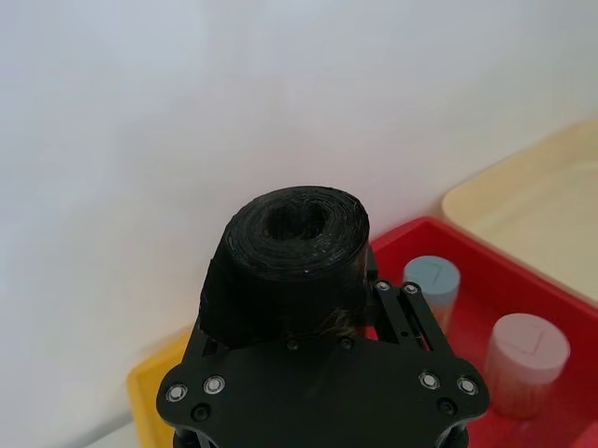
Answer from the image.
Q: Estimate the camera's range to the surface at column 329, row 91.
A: 316 millimetres
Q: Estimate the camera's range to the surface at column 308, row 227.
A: 135 millimetres
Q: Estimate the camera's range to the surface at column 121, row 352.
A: 309 millimetres
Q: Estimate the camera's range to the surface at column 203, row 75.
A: 254 millimetres
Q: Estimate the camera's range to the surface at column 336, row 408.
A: 98 millimetres
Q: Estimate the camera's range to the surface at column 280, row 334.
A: 122 millimetres
